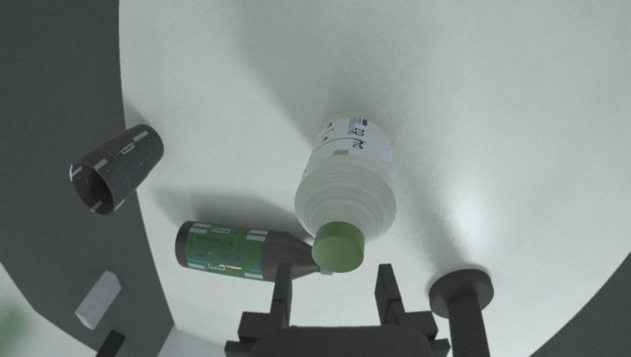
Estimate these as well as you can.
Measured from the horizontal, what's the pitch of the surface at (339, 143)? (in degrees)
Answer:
90
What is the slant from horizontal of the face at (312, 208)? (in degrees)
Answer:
52
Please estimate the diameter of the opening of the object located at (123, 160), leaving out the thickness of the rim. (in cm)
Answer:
6.0
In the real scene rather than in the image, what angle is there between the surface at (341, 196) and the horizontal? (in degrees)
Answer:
52
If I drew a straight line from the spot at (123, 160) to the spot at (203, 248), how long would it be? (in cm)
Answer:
13.2
